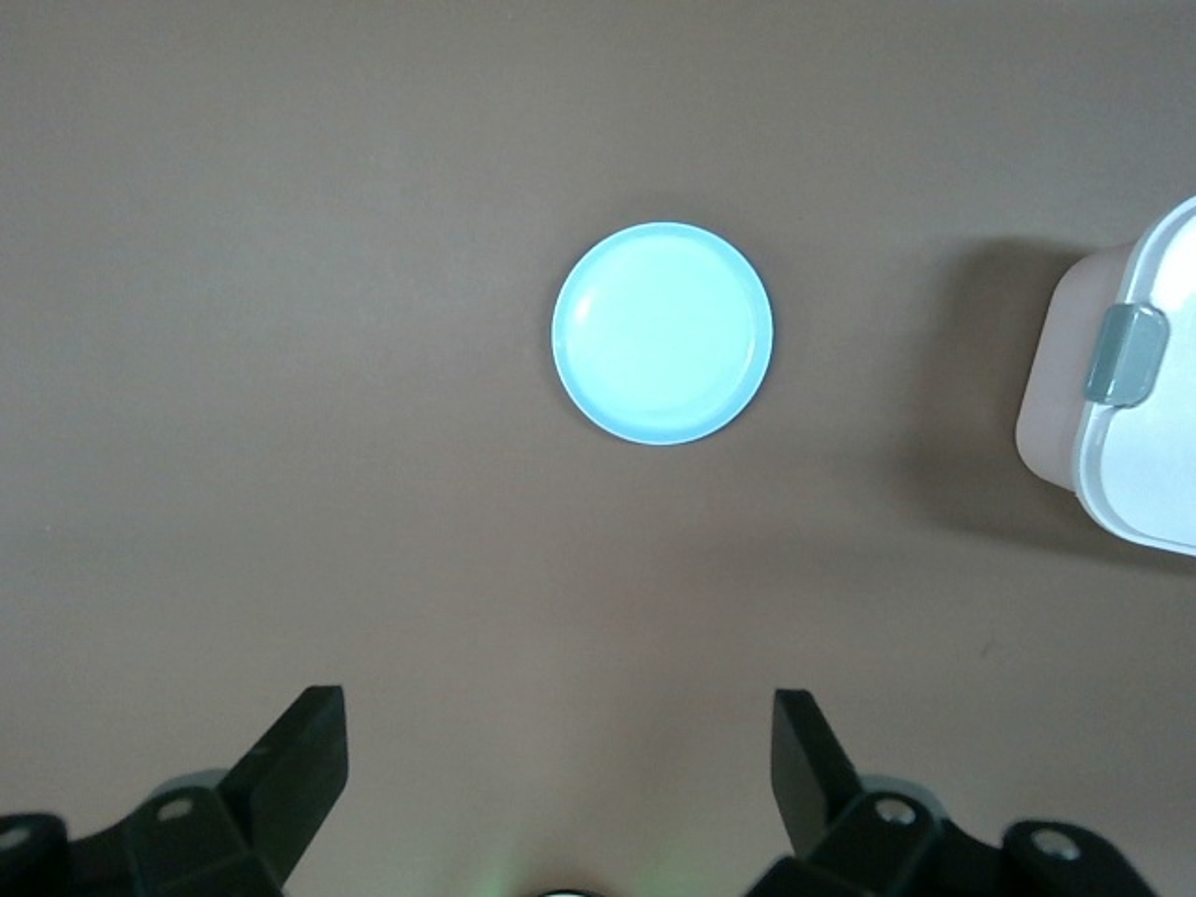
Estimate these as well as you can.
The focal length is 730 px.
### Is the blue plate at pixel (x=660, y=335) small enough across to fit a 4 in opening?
no

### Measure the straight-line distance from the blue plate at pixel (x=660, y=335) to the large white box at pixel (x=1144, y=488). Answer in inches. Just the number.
14.4

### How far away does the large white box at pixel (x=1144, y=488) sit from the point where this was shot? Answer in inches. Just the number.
18.8

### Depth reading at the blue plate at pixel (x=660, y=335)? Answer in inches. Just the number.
24.6

